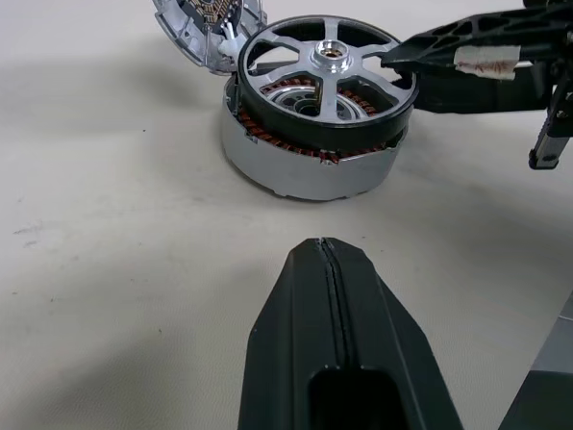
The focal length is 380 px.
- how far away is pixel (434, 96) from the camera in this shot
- ~18 centimeters.
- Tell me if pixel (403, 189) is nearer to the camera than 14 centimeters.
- No.
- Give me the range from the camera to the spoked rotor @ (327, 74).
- ~17 centimeters.
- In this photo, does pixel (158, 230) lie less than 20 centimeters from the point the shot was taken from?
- Yes.
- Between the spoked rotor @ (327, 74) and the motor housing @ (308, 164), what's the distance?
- ~5 centimeters.
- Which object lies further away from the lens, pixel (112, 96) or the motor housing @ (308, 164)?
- Pixel (112, 96).
